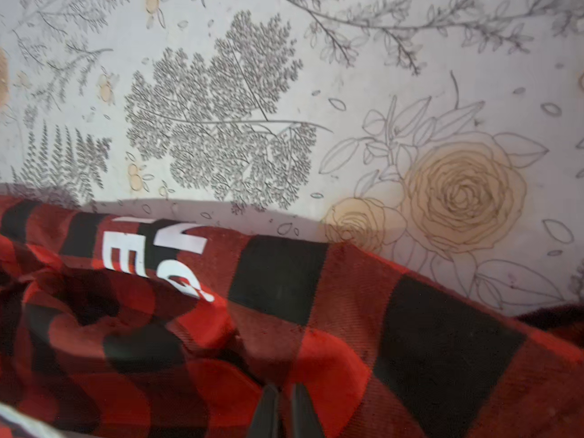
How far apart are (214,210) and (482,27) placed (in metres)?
0.135

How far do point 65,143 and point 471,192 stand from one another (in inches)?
10.29

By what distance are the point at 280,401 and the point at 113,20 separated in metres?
0.225

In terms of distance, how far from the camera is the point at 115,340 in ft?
0.492

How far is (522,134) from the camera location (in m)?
0.104

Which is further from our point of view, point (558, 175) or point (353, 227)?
point (353, 227)

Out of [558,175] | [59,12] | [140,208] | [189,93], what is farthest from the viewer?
[59,12]

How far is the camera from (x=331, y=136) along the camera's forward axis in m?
0.133

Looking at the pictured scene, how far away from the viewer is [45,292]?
0.604ft

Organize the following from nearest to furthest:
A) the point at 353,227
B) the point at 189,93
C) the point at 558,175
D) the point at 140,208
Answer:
1. the point at 558,175
2. the point at 353,227
3. the point at 189,93
4. the point at 140,208

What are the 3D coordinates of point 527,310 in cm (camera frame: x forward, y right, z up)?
(10.6, 8.2, -3.0)

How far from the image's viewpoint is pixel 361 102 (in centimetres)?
12.7

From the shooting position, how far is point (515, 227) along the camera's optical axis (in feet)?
0.349

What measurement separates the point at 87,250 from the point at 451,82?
0.670 ft

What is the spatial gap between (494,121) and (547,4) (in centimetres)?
3.4

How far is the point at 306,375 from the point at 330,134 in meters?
0.096

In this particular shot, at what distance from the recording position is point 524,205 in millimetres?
105

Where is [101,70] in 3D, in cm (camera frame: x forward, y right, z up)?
(19.7, -12.4, 9.1)

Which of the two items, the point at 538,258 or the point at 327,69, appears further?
the point at 327,69

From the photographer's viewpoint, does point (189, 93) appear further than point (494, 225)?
Yes

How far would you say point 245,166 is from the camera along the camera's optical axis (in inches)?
6.04

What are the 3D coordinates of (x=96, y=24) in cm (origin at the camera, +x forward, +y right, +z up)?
(19.7, -12.7, 11.8)

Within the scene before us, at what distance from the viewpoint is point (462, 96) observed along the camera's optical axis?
111 mm
